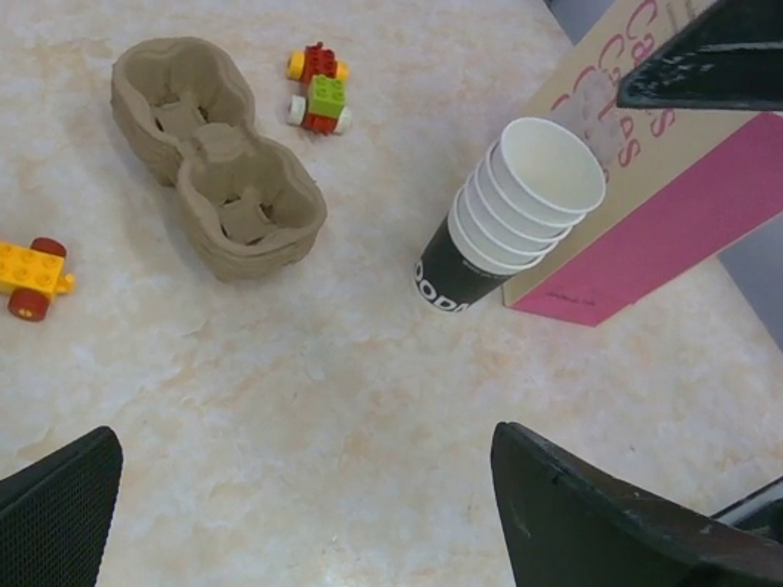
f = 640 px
if the hand moves 40 centimetres straight ahead, does it still fall short of the cups at pixel (512, 208)
Write 1 for yes and 0 for no.
0
lateral offset of the cups at pixel (512, 208) from the gripper fingers (cm)? Answer in a sentence.
Centering the tool tip on the cups at pixel (512, 208) calls for a sideways translation of 14.9 centimetres right.
